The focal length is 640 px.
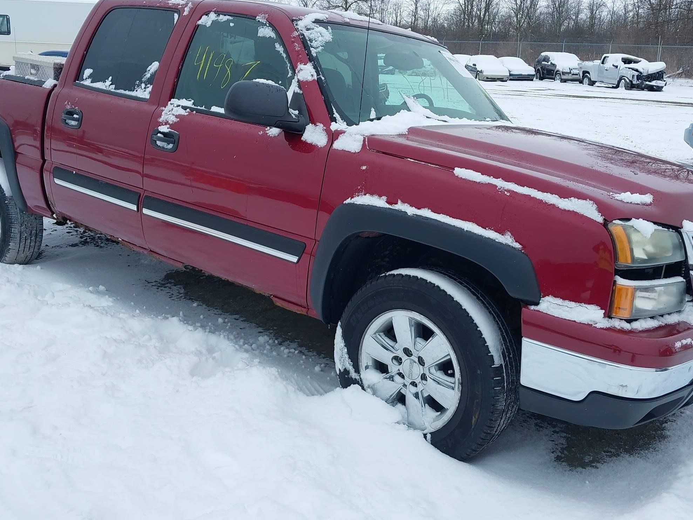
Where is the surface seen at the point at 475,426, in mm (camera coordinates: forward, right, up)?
(2599, 519, -667)

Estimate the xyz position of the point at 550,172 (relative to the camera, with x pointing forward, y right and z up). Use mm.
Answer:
(2539, 813, 348)

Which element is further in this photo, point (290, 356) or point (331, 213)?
point (290, 356)

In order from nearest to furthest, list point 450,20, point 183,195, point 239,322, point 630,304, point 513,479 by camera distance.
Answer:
point 630,304, point 513,479, point 183,195, point 239,322, point 450,20

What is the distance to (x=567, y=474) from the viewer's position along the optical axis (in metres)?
2.90

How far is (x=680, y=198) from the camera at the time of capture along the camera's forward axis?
2462 millimetres

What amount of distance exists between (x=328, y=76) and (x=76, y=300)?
7.10ft

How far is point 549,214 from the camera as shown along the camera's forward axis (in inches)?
92.3

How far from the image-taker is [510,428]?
10.7ft

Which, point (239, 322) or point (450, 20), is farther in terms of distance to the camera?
point (450, 20)

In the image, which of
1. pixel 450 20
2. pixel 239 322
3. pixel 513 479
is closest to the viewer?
pixel 513 479

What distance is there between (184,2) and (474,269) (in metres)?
2.37

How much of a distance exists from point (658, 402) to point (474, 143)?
4.22 ft

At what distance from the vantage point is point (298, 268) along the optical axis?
307 cm

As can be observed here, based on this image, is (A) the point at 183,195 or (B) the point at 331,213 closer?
(B) the point at 331,213

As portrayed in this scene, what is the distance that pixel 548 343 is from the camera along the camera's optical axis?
2407 mm

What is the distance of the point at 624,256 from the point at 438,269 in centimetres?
77

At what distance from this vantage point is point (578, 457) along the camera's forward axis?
120 inches

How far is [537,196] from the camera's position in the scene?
7.83 feet

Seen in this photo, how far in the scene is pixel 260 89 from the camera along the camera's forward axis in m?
2.84

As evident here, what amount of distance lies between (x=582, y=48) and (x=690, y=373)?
4235 cm

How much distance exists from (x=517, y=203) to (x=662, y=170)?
0.92m

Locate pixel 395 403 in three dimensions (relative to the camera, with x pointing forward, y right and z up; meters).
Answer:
(2.90, 0.22, -0.64)
